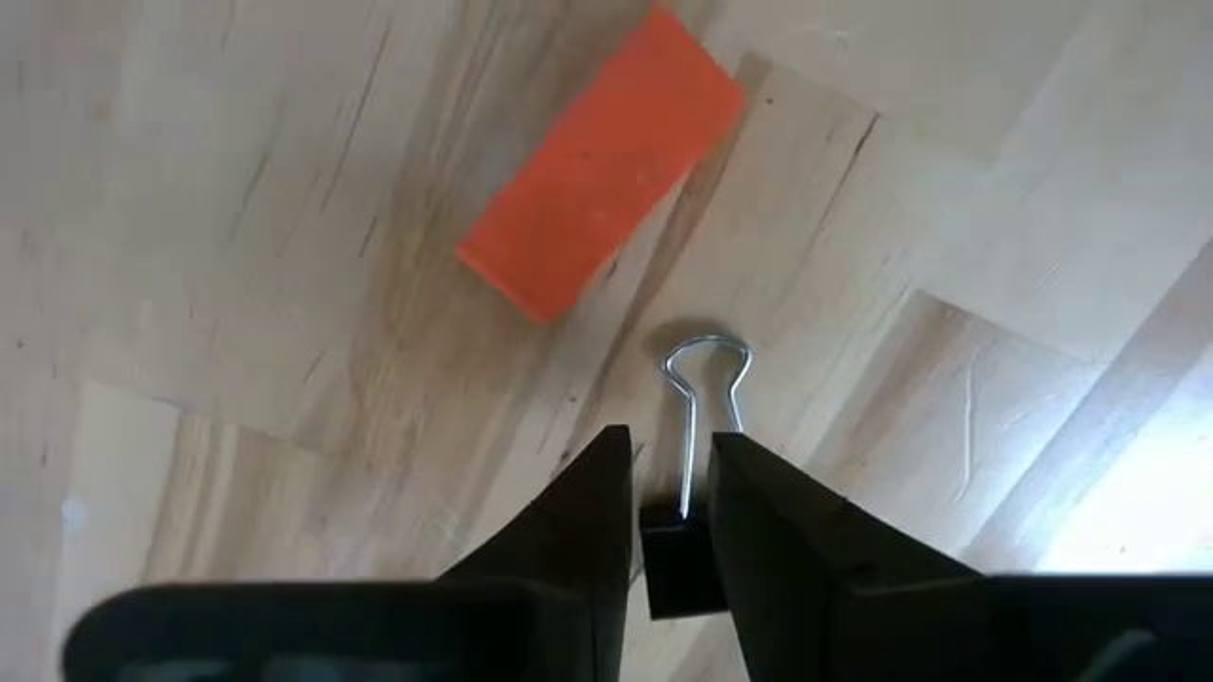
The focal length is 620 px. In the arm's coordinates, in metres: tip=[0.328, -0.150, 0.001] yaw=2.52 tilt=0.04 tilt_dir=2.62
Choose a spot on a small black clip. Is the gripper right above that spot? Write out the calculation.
Small black clip: at (677, 556)
Where the gripper would land: (674, 434)
Gap right in the image ≈ 0.000 m
Gap up in the image ≈ -0.023 m
Image right, in the arm's axes = (cos(yaw), sin(yaw)) = (cos(2.52), sin(2.52)) = (-0.813, 0.582)
Image up, in the arm's axes = (-sin(yaw), cos(yaw)) = (-0.582, -0.813)
Move = gap right × image right + gap up × image up = 0.000 × (-0.813, 0.582) + (-0.023) × (-0.582, -0.813) = (0.013, 0.019) m
Target = tip + move = (0.328, -0.150) + (0.013, 0.019) = (0.341, -0.131) m
Length of the move = √(0.013² + 0.019²) = 0.023 m
Lined up (within 0.02 m)? 0.023 ≥ 0.02, so no
